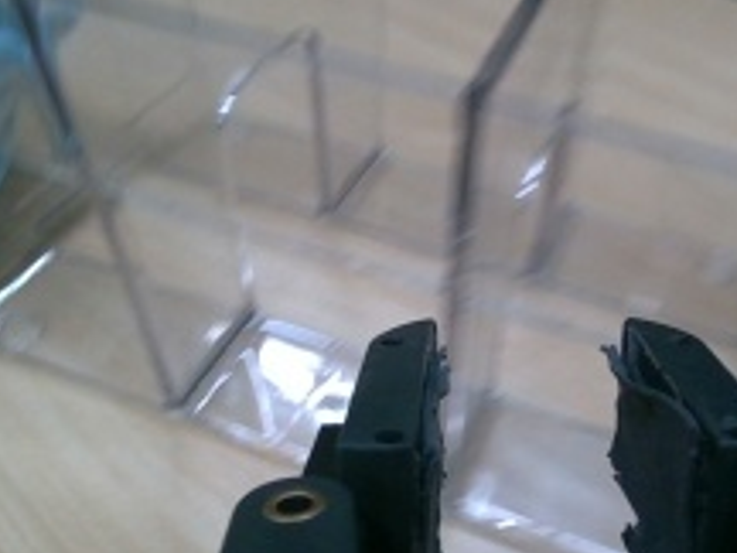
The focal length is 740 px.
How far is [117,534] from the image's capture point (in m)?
0.19

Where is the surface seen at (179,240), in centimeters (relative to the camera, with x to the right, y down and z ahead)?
(-6.5, -1.2, 27.2)

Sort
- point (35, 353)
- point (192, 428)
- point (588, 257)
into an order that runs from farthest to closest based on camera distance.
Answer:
point (588, 257), point (35, 353), point (192, 428)

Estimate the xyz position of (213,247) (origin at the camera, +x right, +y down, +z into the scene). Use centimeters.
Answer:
(-5.3, -1.0, 27.0)

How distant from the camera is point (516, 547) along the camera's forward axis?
0.18 metres

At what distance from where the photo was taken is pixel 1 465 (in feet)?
0.68

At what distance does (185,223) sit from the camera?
27.7cm

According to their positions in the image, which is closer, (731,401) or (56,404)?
(731,401)

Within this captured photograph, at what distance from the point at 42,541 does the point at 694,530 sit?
0.559 ft

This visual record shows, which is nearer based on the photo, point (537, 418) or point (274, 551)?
point (274, 551)

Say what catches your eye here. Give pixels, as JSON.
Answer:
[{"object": "divider", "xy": [482, 175]}]

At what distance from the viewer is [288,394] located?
224 mm

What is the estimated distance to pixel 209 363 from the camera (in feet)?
0.76

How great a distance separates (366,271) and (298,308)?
2.9cm

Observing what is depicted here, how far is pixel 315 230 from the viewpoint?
0.28m

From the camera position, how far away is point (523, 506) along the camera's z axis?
19.4 cm

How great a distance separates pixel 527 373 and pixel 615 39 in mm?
242

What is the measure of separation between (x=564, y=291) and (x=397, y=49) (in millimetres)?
178
